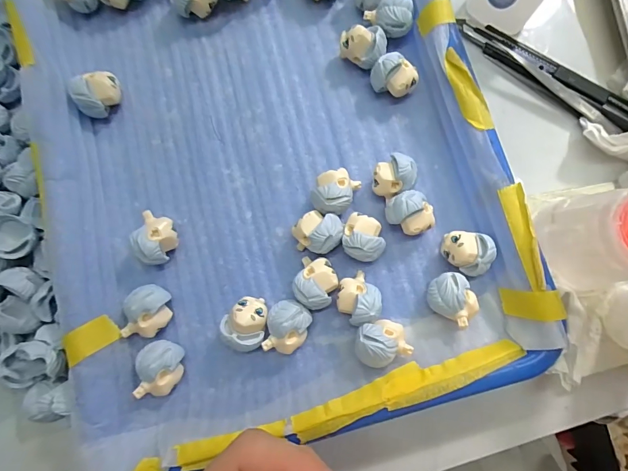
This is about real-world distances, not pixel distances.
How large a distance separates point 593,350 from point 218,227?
0.741 ft

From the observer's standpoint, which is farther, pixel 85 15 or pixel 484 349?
pixel 85 15

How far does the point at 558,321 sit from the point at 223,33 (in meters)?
0.27

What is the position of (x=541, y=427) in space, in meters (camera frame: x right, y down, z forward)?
(0.129, 0.108, 0.200)

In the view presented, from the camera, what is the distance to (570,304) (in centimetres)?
18.6

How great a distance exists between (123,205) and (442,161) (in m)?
0.20

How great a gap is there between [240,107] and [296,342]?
148mm

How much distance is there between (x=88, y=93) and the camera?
23.2cm

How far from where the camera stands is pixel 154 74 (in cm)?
25.2

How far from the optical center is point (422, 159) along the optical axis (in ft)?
0.74

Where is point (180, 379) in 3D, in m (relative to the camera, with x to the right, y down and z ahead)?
(-0.073, 0.080, 0.214)

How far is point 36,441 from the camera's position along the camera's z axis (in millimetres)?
227

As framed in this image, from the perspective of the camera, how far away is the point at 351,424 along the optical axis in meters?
0.18

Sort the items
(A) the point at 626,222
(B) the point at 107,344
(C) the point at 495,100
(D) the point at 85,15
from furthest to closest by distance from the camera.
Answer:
1. (D) the point at 85,15
2. (C) the point at 495,100
3. (B) the point at 107,344
4. (A) the point at 626,222

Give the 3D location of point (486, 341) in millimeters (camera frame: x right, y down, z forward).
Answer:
(95, 58, 197)

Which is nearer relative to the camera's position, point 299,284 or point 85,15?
point 299,284

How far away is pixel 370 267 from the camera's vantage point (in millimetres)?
220

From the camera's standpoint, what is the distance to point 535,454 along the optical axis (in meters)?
0.32

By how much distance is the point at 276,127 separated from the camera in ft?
0.77

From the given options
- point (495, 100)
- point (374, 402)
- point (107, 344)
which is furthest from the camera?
point (495, 100)

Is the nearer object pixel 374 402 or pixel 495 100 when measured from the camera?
pixel 374 402

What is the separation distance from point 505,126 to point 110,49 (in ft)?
0.86

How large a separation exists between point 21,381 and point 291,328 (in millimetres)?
147
